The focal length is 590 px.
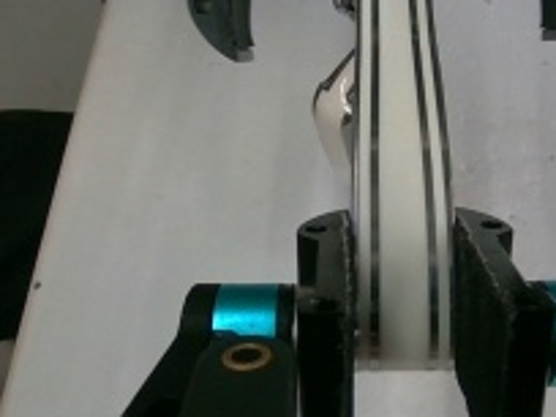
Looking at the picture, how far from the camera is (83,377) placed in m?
0.226

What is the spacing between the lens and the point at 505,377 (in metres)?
0.070

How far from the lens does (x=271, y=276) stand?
238 mm

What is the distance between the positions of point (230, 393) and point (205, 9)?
0.316 feet

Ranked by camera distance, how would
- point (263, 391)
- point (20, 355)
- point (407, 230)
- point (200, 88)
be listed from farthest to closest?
point (200, 88) > point (20, 355) > point (407, 230) > point (263, 391)

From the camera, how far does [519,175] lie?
0.249 metres

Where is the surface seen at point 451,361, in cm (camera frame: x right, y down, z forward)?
(2.6, 2.3, 8.4)

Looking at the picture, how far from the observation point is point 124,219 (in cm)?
25.7

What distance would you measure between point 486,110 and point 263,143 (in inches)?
4.09

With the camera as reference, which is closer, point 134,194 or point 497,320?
point 497,320

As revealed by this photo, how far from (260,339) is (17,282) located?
1.188ft

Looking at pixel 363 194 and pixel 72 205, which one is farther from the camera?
pixel 72 205

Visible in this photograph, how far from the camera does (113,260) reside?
0.248 m

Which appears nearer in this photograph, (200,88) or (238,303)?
(238,303)

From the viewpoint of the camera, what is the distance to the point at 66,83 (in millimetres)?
1128

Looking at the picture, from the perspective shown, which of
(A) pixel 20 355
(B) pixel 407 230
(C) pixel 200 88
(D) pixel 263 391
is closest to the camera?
(D) pixel 263 391

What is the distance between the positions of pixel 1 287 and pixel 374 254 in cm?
36.0

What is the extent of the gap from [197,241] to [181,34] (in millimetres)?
117

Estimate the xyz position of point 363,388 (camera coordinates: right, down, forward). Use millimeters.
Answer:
(32, 66, 211)

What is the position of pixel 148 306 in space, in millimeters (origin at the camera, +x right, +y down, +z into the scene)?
(-50, 39, 237)

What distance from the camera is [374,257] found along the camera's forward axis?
0.278 feet

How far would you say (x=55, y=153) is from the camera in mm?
401

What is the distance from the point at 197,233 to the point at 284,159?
0.166 feet
